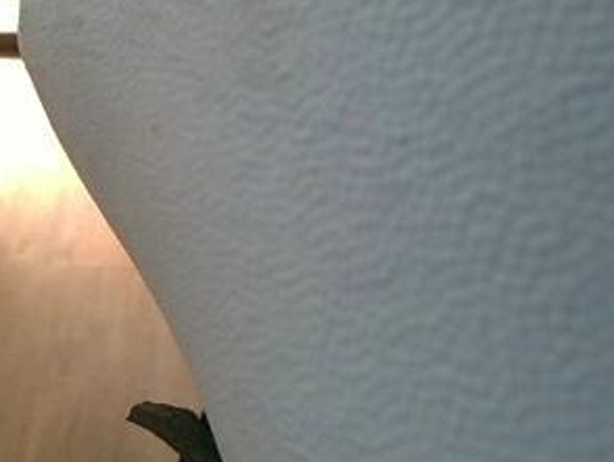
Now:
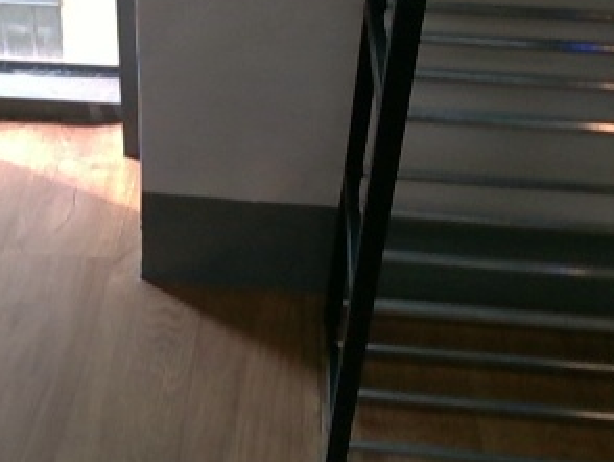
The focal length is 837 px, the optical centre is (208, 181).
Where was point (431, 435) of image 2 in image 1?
hidden
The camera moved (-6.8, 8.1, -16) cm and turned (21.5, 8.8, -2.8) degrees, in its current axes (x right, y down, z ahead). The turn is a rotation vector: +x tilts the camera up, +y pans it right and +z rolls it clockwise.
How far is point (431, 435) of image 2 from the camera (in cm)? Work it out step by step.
Match in image 1: hidden, so can't triangulate
Depth by eye ≈ 71.8 cm
